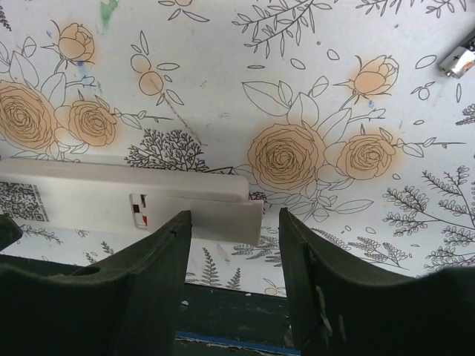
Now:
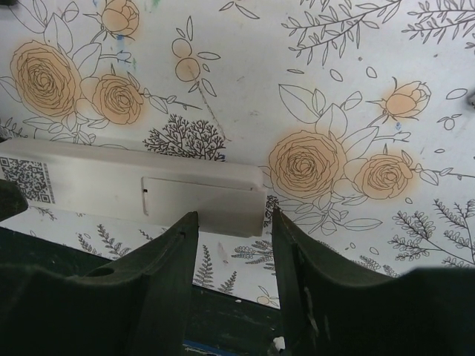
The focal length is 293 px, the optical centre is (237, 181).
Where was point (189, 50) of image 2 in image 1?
[148, 64]
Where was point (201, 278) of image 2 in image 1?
[207, 278]
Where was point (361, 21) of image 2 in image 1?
[312, 4]
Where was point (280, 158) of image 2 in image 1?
[258, 154]
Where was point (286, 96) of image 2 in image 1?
[252, 92]
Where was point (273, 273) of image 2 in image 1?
[275, 265]
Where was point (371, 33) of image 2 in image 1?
[325, 15]
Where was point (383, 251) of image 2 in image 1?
[379, 229]
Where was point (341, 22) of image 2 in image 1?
[292, 9]
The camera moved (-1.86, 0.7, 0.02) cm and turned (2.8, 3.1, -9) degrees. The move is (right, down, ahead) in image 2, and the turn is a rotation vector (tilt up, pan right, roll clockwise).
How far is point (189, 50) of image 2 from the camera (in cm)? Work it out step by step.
In image 1: (148, 64)
Lens distortion: small
Corrected for the turn = (148, 64) rotated by (-2.8, -3.1, 9) degrees = (151, 65)
Disparity in x = 151 - 189 = -38 px
Pixels from centre = 151 - 237 = -86 px
Depth = (focal length * move right - pixels from centre * move ahead) / disparity = (293 * (-1.86) - (-86) * 0.02) / (-38) = (-544.98 - (-1.72)) / (-38) = -543.26 / (-38) = 14.3 cm
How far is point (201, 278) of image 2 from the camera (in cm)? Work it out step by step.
In image 1: (207, 278)
Lens distortion: small
Corrected for the turn = (207, 278) rotated by (-2.8, -3.1, 9) degrees = (174, 288)
Disparity in x = 174 - 201 = -27 px
Pixels from centre = 174 - 237 = -63 px
Depth = (focal length * move right - pixels from centre * move ahead) / disparity = (293 * (-1.86) - (-63) * 0.02) / (-27) = (-544.98 - (-1.26)) / (-27) = -543.72 / (-27) = 20.1 cm
